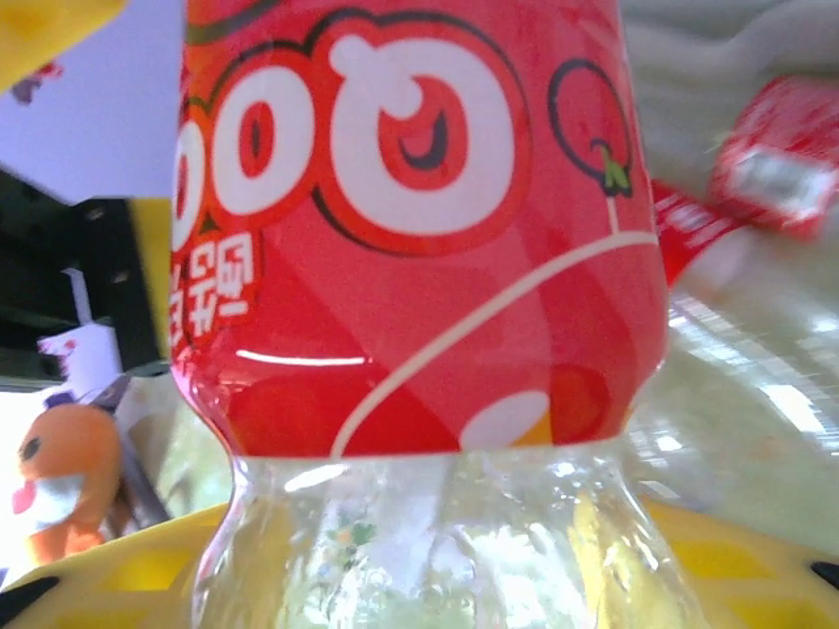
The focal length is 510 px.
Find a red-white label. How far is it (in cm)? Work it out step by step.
Position in the image: (776, 173)
Edges: (764, 223), (806, 80)
Size in the image = sqrt((806 - 764)^2 + (223 - 80)^2) = 149 px
Actual size ≈ 6.0 cm
Depth = focal length * actual size / size in the image = 510 * 6.0 / 149 = 20.5 cm
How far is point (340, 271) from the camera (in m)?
0.07
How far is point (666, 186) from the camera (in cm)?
24.0
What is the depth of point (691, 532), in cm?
7.2
